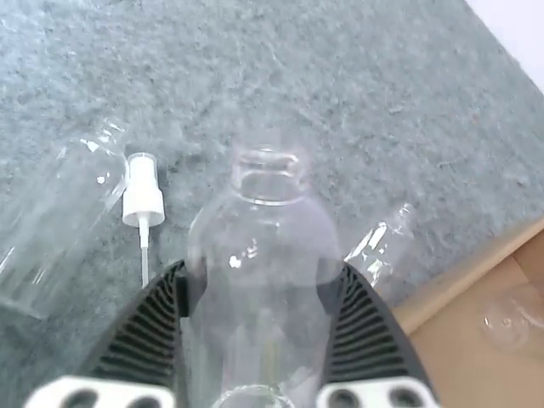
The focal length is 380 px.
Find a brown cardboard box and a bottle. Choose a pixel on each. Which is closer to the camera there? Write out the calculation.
Brown cardboard box: pixel (473, 373), depth ≈ 25.7 cm
Bottle: pixel (48, 223), depth ≈ 21.7 cm
Depths: 21.7 < 25.7
Closer: bottle
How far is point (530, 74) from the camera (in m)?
0.391
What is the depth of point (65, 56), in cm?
26.0
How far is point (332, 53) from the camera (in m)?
0.333
